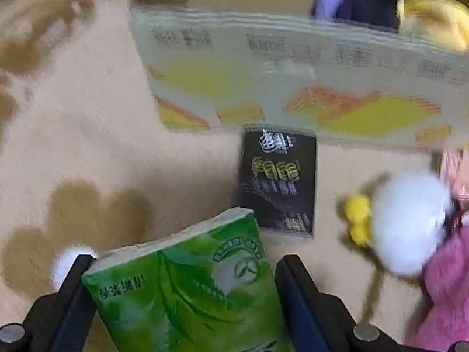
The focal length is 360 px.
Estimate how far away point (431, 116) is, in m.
0.172
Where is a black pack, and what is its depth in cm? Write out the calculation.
Pixel: (278, 186)
Edges: (237, 177), (315, 186)
Apparent size = sqrt((315 - 237)^2 + (186 - 177)^2) = 79 px
Physical size: about 4.6 cm
Depth = focal length * physical size / apparent size = 360 * 4.6 / 79 = 21.0 cm
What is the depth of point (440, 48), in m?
0.118
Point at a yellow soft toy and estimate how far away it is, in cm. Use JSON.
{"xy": [445, 22], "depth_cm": 15.5}
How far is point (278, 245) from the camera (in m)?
0.206
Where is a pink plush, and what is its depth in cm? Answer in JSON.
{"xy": [468, 285], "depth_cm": 13.8}
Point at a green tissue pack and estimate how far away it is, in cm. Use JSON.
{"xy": [202, 332], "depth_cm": 9.5}
